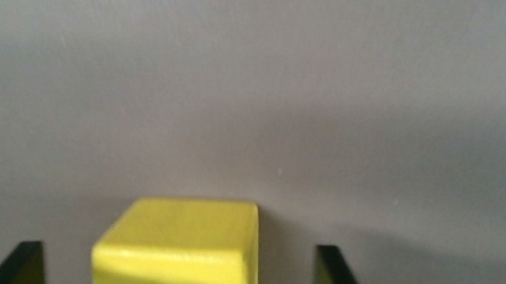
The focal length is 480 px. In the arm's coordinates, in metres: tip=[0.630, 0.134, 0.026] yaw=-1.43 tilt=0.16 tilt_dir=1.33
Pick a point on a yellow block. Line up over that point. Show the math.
Yellow block: pixel (175, 273)
Spot straight below the gripper: (183, 258)
Offset right in the image ≈ 0.002 m
Offset up in the image ≈ 0.005 m (measured in the arm's xy plane; from this camera angle, the point appears below the landing spot)
Image right, in the arm's axes = (cos(yaw), sin(yaw)) = (cos(-1.43), sin(-1.43)) = (0.140, -0.990)
Image up, in the arm's axes = (-sin(yaw), cos(yaw)) = (0.990, 0.140)
Move = offset right × image right + offset up × image up = 0.002 × (0.140, -0.990) + 0.005 × (0.990, 0.140) = (0.005, -0.001) m
New position = tip + move = (0.630, 0.134) + (0.005, -0.001) = (0.635, 0.133) m
Length of the move = √(0.005² + (-0.001)²) = 0.005 m
Lined up before the move (within 0.02 m)? 0.005 < 0.02, so yes
